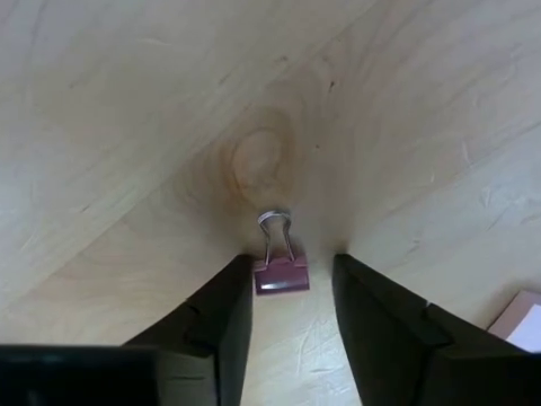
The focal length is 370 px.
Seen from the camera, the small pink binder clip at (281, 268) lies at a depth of 95 millimeters.
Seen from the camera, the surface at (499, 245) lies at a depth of 95 millimeters.
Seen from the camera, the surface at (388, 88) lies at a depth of 74 millimeters.
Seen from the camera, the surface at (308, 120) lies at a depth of 77 millimeters.
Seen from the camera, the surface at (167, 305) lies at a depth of 101 millimeters.
